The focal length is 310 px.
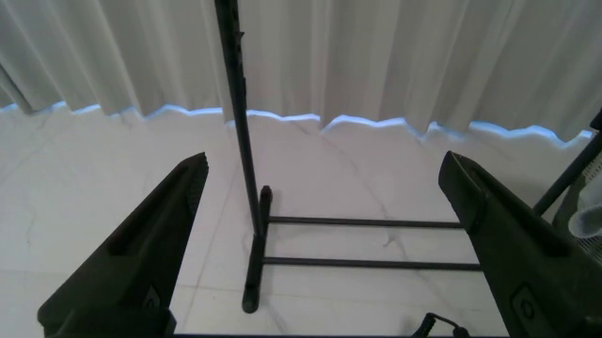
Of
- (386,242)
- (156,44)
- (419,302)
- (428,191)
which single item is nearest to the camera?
(419,302)

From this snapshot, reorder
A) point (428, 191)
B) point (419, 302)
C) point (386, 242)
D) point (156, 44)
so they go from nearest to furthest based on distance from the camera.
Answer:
point (419, 302)
point (386, 242)
point (428, 191)
point (156, 44)

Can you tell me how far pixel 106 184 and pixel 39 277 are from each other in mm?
348

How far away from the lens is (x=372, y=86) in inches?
49.11

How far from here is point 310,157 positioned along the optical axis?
1.191m

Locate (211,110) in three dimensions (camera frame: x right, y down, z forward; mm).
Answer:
(-405, -277, 1385)

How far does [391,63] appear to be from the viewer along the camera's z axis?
117.3 centimetres

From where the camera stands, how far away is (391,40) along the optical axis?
1.106 metres

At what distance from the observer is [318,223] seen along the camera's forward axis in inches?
37.32

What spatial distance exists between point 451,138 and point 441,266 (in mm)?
661

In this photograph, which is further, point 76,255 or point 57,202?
point 57,202

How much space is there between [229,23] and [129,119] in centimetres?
111.3

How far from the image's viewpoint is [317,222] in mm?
948

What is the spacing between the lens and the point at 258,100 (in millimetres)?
1348

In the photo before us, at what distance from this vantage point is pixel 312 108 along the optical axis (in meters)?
1.343

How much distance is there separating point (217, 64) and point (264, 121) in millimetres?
314

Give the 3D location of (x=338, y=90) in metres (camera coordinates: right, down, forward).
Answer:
(0.157, -0.332, 1.256)

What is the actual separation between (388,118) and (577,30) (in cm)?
68.1

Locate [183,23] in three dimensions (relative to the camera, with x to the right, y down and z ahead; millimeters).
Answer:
(-431, -550, 1119)

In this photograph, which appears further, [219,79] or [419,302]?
[219,79]

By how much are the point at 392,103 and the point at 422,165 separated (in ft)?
1.000

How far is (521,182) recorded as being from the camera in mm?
1113
